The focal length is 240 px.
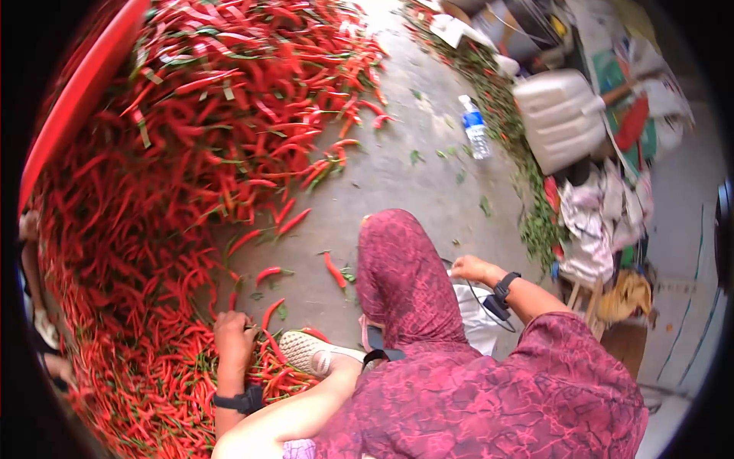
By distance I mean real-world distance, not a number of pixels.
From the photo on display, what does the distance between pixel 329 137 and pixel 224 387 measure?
550mm

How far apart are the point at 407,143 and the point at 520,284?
0.430 m

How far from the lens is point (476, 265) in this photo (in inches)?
19.06

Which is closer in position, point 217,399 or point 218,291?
point 217,399

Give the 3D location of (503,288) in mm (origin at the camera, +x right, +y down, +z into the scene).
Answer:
(252, 102, 406)

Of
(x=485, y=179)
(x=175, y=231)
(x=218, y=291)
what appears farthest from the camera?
(x=485, y=179)

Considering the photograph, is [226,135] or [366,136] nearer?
[226,135]

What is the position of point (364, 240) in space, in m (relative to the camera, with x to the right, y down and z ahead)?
(-0.022, 0.008, 0.455)

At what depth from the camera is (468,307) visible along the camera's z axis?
616 mm

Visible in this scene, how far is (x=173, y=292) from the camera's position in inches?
13.57

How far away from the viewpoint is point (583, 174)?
0.707m

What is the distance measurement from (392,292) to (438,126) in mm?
483

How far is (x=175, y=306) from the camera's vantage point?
1.181ft

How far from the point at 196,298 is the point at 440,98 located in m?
0.830

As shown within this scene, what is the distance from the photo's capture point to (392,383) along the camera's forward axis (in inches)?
8.17

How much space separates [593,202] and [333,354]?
3.764ft

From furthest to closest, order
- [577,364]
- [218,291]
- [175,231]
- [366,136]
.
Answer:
[366,136] → [218,291] → [175,231] → [577,364]

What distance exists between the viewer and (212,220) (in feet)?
1.249

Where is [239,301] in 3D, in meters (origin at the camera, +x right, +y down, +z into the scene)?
(-0.299, 0.144, 0.442)

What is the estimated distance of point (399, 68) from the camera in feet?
1.818

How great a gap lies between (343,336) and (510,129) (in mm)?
861

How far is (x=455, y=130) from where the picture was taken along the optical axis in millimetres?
627

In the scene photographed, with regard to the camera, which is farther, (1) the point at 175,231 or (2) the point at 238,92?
(1) the point at 175,231
